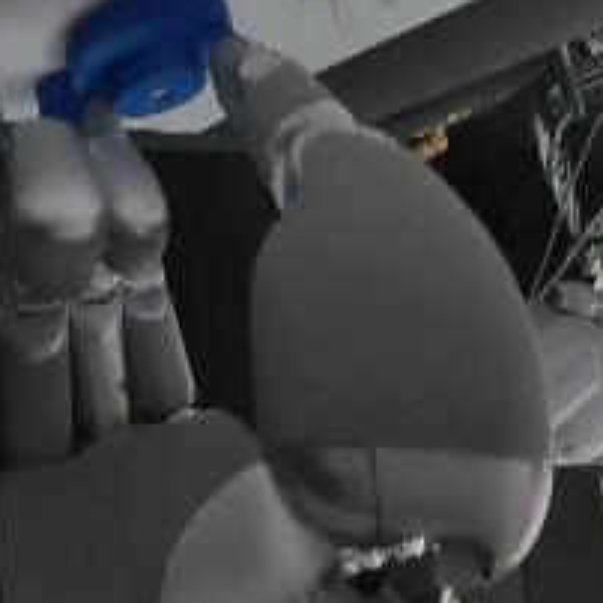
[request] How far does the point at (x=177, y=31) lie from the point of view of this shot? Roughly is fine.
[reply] 4 in.
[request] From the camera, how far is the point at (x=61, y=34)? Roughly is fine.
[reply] 4 in.
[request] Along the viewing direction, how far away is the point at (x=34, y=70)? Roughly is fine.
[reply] 4 in.
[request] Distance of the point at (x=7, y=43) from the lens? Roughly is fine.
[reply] 3 in.
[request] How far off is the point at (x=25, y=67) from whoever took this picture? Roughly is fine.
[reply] 4 in.
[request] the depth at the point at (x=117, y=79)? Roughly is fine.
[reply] 4 in.
